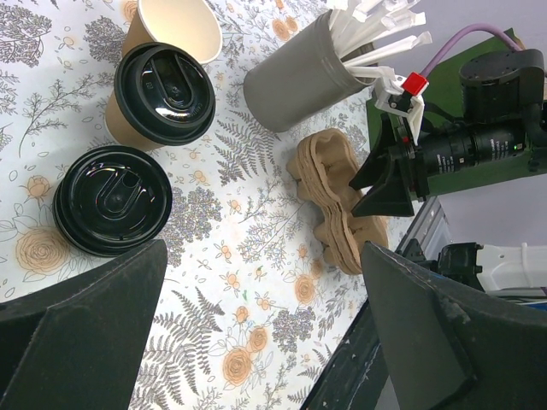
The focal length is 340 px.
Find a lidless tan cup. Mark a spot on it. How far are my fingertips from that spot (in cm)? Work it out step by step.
Where the fingertips would meet: at (263, 248), depth ≈ 14.9 cm
Lidless tan cup: at (185, 25), depth ≈ 32.9 cm
Ahead = object depth - fingertip depth = 32.9 - 14.9 = 18.0 cm
Right of the fingertips ≈ -8.0 cm
Down from the fingertips ≈ -19.9 cm
Total distance = sqrt(ahead^2 + right^2 + down^2) = sqrt(18.0^2 + (-8.0)^2 + (-19.9)^2) = 28.0 cm
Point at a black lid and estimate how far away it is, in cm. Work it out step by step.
Position in the image: (113, 200)
Opposite edges: (58, 226), (164, 173)
Span in pixels = sqrt((164 - 58)^2 + (226 - 173)^2) = 119 px
Real span ≈ 9.5 cm
Distance = focal length * real span / span in pixels = 340 * 9.5 / 119 = 27.1 cm
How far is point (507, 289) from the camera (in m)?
0.540
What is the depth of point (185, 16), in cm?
33.0
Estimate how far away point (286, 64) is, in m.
0.418
